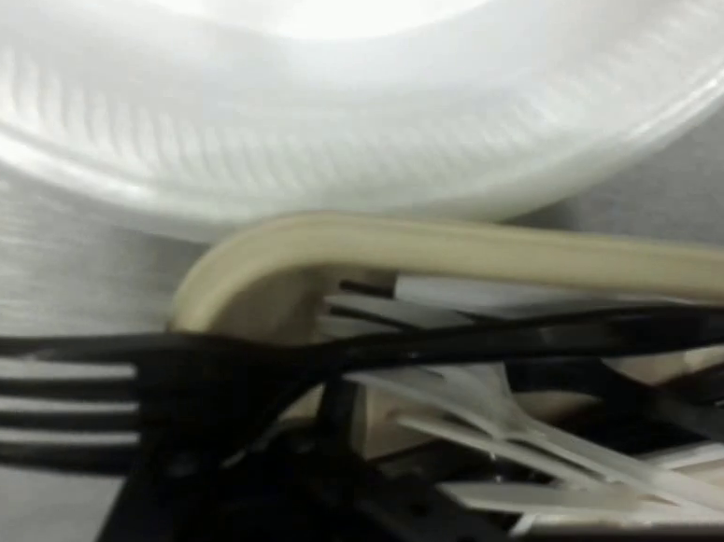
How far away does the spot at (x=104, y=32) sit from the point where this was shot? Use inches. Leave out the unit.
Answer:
5.2
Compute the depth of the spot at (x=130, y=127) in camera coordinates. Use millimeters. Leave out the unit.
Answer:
131
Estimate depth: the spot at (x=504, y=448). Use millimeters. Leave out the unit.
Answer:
160
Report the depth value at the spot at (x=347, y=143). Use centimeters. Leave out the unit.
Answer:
13.6
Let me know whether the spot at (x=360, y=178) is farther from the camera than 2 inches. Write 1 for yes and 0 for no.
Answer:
1
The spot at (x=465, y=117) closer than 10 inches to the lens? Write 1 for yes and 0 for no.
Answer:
1
